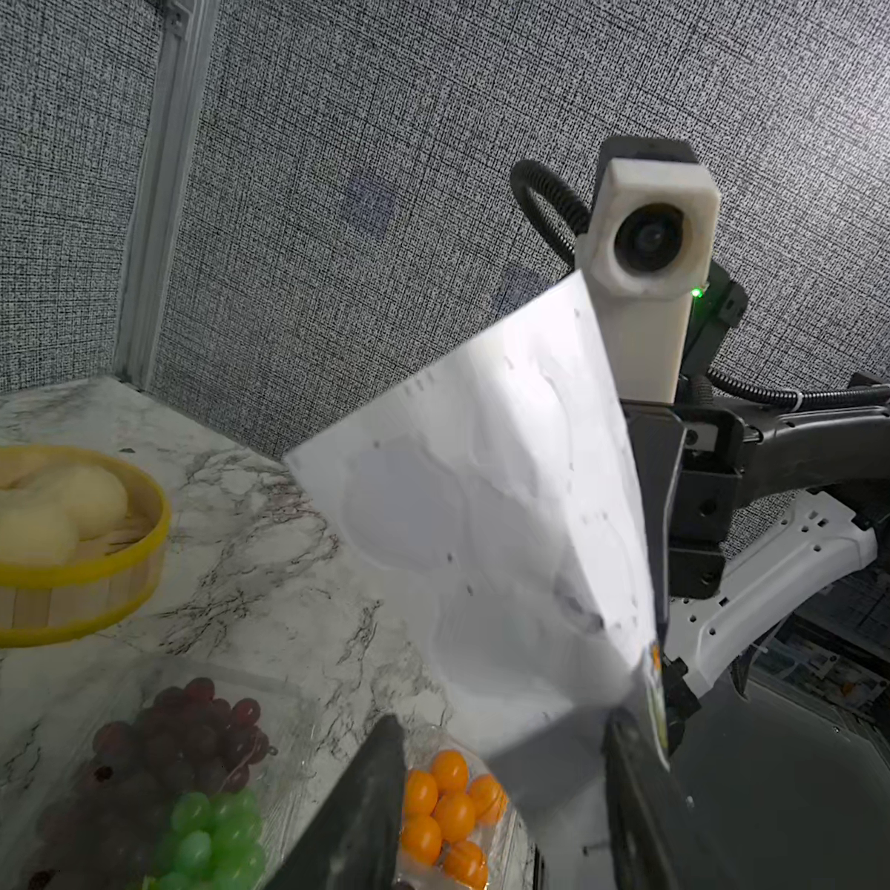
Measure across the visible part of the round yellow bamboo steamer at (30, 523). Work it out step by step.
True size: about 15.9 cm
Opposite edges: (30, 445), (30, 644)
Size in the image = 644 - 445 = 199 px
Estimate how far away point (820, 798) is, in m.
0.611
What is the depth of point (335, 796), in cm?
7.1
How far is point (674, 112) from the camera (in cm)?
57.5
